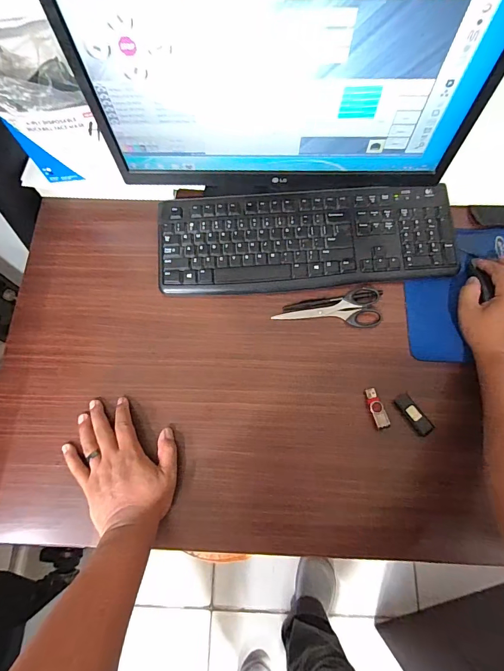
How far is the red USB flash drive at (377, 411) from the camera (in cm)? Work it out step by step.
Opposite edges: (368, 388), (385, 429)
Actual size across the line of sight ≈ 5.8 cm
Size in the image = √((385 - 368)² + (429 - 388)²) = 44 px
Focal length ≈ 360 px
Distance from the camera = focal length · actual size / size in the image = 360 · 5.8 / 44 = 47.5 cm
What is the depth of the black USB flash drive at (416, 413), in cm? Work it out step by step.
Opposite edges: (397, 396), (428, 435)
Actual size across the line of sight ≈ 6.5 cm
Size in the image = √((428 - 397)² + (435 - 396)²) = 50 px
Distance from the camera = focal length · actual size / size in the image = 360 · 6.5 / 50 = 46.8 cm
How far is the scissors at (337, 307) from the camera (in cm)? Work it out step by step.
Opposite edges: (270, 318), (381, 317)
Actual size across the line of sight ≈ 15.9 cm
Size in the image = √((381 - 270)² + (318 - 317)²) = 111 px
Distance from the camera = focal length · actual size / size in the image = 360 · 15.9 / 111 = 51.6 cm
